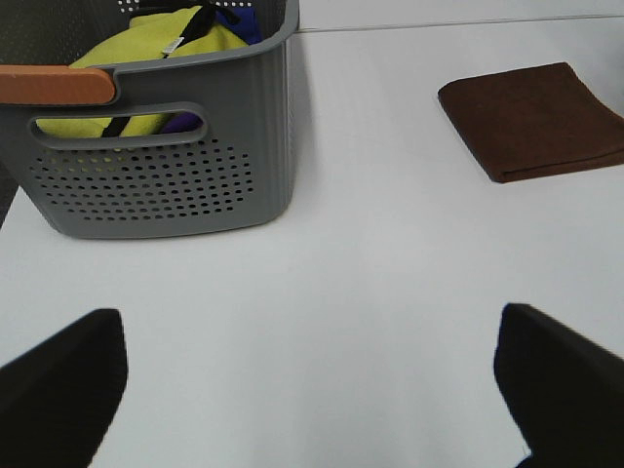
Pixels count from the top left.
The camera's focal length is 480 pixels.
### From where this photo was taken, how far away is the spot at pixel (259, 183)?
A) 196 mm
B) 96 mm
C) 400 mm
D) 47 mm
C)

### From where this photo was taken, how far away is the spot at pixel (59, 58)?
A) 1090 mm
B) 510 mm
B)

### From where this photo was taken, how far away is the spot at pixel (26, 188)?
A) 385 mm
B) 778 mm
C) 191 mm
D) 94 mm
A)

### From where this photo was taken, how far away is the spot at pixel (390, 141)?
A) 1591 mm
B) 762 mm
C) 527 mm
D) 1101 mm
C)

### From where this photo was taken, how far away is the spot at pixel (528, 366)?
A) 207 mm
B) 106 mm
B)

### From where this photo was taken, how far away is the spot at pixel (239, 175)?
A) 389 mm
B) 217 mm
A)

